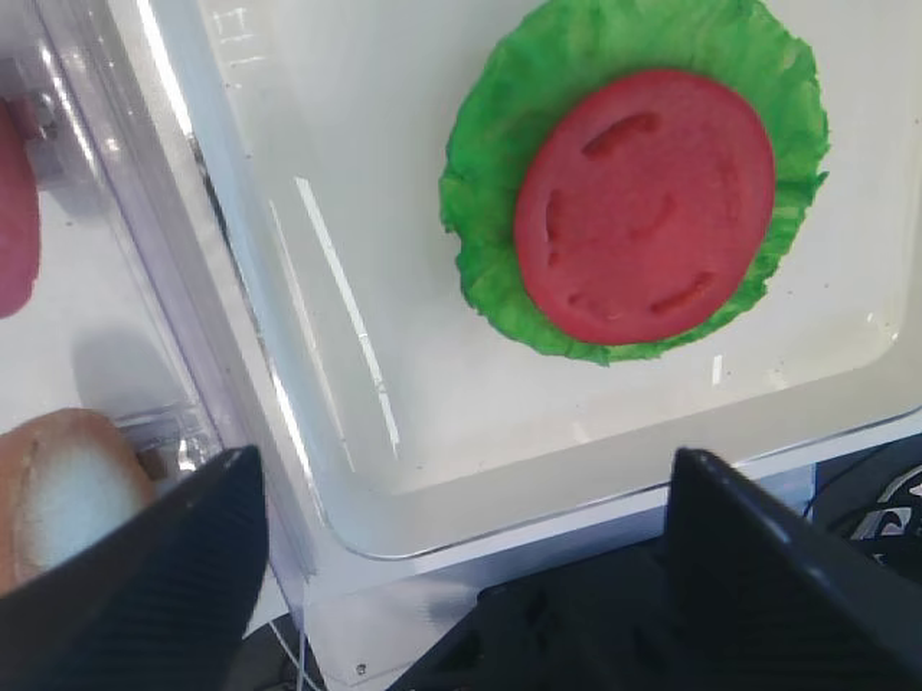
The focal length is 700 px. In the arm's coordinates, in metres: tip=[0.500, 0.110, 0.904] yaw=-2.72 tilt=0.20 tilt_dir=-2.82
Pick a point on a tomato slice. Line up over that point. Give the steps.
Tomato slice: pixel (649, 193)
Where the gripper would land: (389, 260)
Error right in the image ≈ 0.073 m
Error up in the image ≈ 0.026 m
Image right, in the arm's axes = (cos(yaw), sin(yaw)) = (cos(-2.72), sin(-2.72)) = (-0.912, -0.409)
Image up, in the arm's axes = (-sin(yaw), cos(yaw)) = (0.409, -0.912)
Move = error right * image right + error up * image up = 0.073 * (-0.912, -0.409) + 0.026 * (0.409, -0.912) = (-0.056, -0.054) m
Goal = tip + move = (0.500, 0.110) + (-0.056, -0.054) = (0.444, 0.056) m
Length of the move = sqrt((-0.056)^2 + (-0.054)^2) = 0.078 m
Lined up already (within 0.02 m)? 0.078 >= 0.02, so no
